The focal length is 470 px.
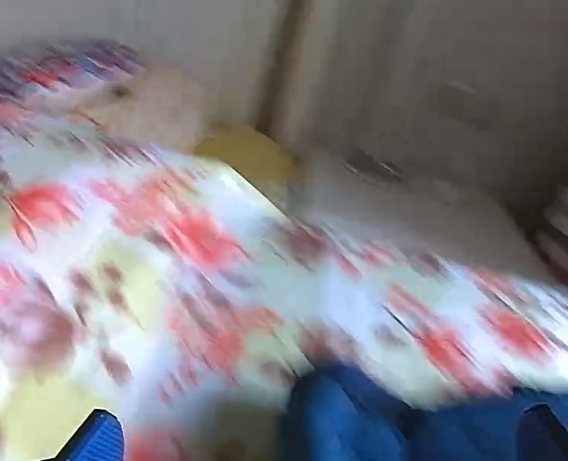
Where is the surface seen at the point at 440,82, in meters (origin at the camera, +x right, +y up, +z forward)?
(0.381, 0.377, 1.106)

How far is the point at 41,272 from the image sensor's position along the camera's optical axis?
0.267m

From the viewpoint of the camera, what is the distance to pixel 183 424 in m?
0.251

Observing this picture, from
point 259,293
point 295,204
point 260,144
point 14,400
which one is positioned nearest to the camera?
point 14,400

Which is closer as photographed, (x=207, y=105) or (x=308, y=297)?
(x=308, y=297)

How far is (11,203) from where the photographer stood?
29.8 centimetres

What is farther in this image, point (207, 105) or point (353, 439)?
point (207, 105)

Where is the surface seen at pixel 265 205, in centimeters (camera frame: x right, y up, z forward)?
(-2.0, 2.6, 49.4)

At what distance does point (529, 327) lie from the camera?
417 mm

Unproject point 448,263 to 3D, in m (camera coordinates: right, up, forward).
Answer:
(0.174, -0.033, 0.484)

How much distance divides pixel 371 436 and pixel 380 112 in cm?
103.3

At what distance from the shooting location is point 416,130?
1.164m

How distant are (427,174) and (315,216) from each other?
1.582ft

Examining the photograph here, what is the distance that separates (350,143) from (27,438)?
1091 millimetres

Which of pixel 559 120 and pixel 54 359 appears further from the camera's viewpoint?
pixel 559 120

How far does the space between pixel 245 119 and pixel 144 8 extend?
385 mm

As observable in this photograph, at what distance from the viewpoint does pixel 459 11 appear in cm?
101.6

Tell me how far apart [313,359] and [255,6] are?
0.947m

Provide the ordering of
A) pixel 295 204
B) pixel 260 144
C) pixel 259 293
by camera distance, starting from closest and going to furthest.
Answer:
pixel 259 293, pixel 295 204, pixel 260 144

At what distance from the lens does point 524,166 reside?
3.890 feet

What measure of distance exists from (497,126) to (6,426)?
123.9cm

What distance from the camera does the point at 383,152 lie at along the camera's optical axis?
1.196 metres

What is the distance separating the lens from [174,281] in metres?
0.341
